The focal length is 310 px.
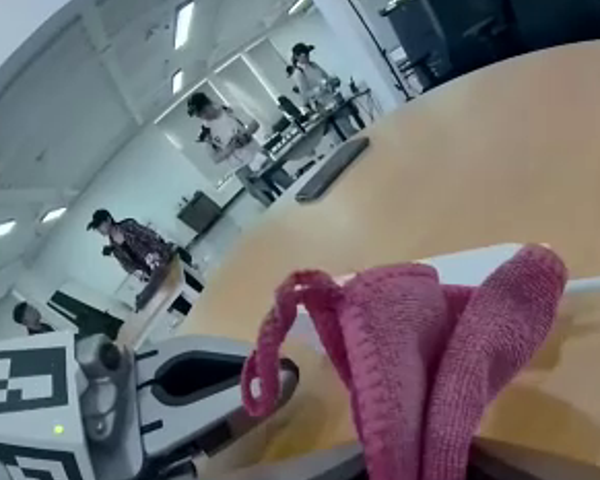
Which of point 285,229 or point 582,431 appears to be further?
point 285,229

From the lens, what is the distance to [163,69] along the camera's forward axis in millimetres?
4837

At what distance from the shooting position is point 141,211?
20.266 feet

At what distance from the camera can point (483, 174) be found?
28.1 cm

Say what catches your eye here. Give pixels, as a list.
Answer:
- cloth (419, 419)

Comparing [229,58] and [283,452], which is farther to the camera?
[229,58]

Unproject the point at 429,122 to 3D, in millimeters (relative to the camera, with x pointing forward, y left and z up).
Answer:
(482, -202, 204)

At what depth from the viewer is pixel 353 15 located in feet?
7.302

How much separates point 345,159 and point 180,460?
52.8 centimetres

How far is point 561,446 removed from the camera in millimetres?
90

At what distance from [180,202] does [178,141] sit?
116.4 centimetres

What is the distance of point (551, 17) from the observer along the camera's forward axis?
1.040m

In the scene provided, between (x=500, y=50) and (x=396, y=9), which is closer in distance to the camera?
(x=500, y=50)

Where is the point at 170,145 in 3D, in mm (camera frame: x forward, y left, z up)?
(6280, 2538, 1799)

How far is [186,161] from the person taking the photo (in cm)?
643.6

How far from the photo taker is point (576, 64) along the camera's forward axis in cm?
32.8

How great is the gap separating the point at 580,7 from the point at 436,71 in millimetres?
1122

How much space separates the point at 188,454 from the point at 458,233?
255 mm
